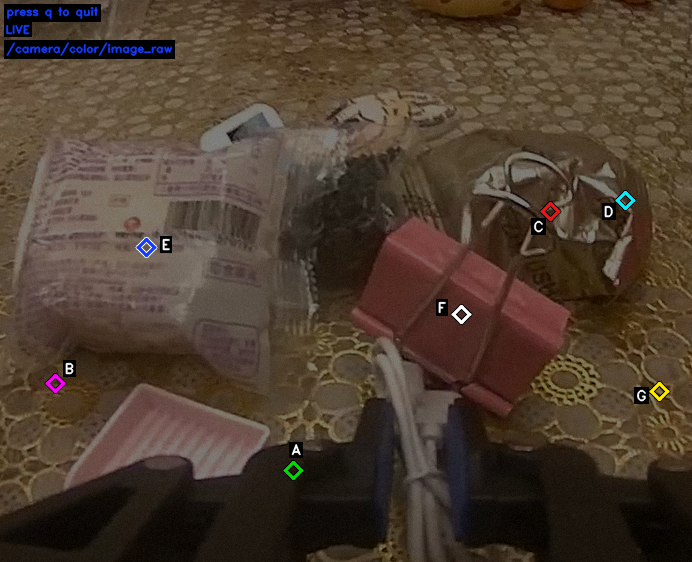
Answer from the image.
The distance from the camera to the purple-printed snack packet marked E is 19 centimetres.
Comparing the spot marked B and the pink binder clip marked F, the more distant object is the spot marked B.
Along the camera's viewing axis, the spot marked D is 20 centimetres out.
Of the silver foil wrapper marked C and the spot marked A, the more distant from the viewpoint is the silver foil wrapper marked C.
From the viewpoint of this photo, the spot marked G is 19 centimetres away.
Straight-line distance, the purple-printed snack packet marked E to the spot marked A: 12 centimetres.
